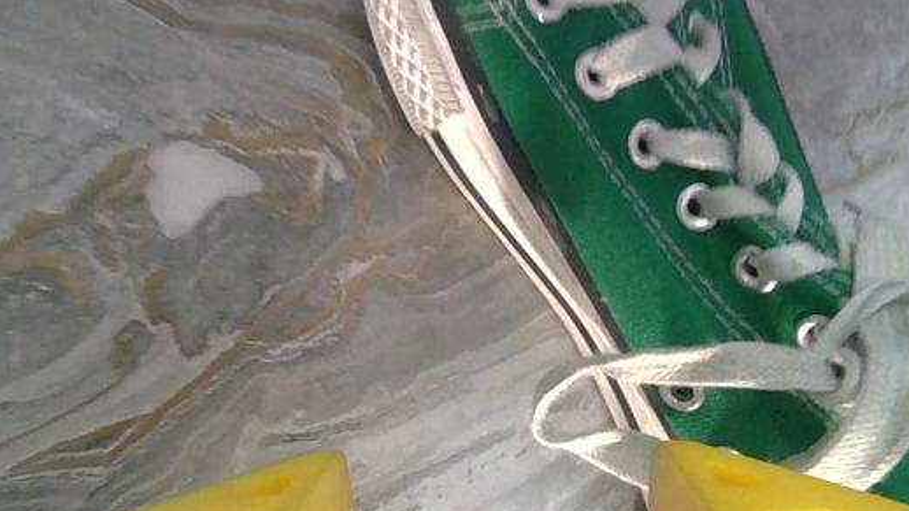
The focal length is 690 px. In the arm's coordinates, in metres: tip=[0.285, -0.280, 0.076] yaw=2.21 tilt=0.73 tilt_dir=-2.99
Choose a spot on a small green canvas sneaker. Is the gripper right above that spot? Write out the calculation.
Small green canvas sneaker: at (574, 60)
Spot straight below the gripper: (385, 436)
Offset right in the image ~ 0.026 m
Offset up in the image ~ 0.073 m
Image right, in the arm's axes = (cos(yaw), sin(yaw)) = (cos(2.21), sin(2.21)) = (-0.597, 0.803)
Image up, in the arm's axes = (-sin(yaw), cos(yaw)) = (-0.803, -0.597)
Move = offset right * image right + offset up * image up = 0.026 * (-0.597, 0.803) + 0.073 * (-0.803, -0.597) = (-0.074, -0.023) m
Goal = tip + move = (0.285, -0.280) + (-0.074, -0.023) = (0.211, -0.303) m
Distance to move = sqrt((-0.074)**2 + (-0.023)**2) = 0.077 m
Lined up (within 0.02 m)? 0.077 >= 0.02, so no
